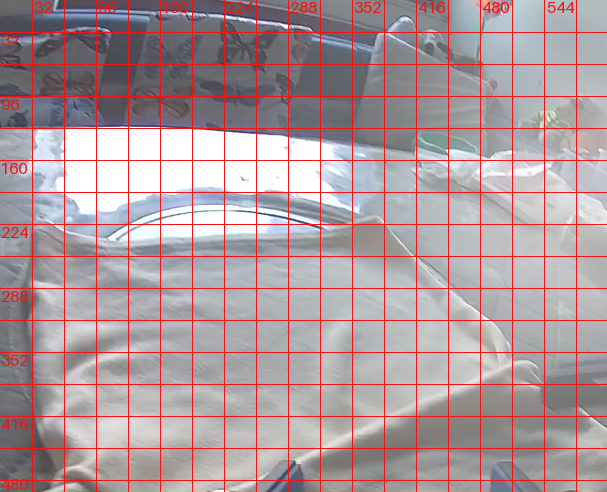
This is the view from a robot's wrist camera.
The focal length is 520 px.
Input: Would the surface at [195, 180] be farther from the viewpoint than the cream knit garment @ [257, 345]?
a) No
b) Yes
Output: b
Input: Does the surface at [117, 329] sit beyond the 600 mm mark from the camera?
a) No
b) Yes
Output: a
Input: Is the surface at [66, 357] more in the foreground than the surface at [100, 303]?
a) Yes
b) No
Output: a
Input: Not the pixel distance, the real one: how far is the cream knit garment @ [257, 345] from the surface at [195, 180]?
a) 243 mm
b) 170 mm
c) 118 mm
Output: a
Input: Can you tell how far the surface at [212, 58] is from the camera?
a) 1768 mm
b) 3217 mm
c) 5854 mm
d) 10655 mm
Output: a
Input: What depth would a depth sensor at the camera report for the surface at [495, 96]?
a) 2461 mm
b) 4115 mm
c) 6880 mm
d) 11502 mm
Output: a
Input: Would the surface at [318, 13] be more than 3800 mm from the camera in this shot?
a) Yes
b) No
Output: b
